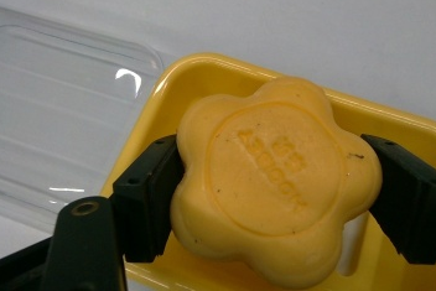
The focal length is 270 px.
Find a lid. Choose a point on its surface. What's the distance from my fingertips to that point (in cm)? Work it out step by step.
Where the fingertips would meet: at (268, 157), depth ≈ 11.2 cm
Lid: at (64, 118), depth ≈ 14.8 cm
Ahead = object depth - fingertip depth = 14.8 - 11.2 = 3.6 cm
Right of the fingertips ≈ -11.0 cm
Down from the fingertips ≈ -2.0 cm
Total distance = √(ahead² + right² + down²) = √(3.6² + (-11.0)² + (-2.0)²) = 11.7 cm
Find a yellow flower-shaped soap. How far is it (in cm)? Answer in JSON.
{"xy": [273, 176], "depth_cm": 6.6}
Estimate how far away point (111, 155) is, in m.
0.14
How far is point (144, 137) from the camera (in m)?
0.11
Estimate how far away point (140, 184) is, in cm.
6.4
